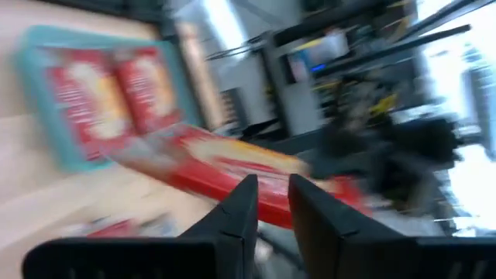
Operator: Along the approach axis only, how far from the fingertips to the basket @ (39,86)?
Robot: 205mm
Operator: Looking at the image, is the basket @ (39,86) situated on the gripper's left or right?
Robot: left
Operator: Please report the up or down distance, in the wrist camera image, between the gripper's pointing line and the basket @ (39,86).
Robot: 17mm up
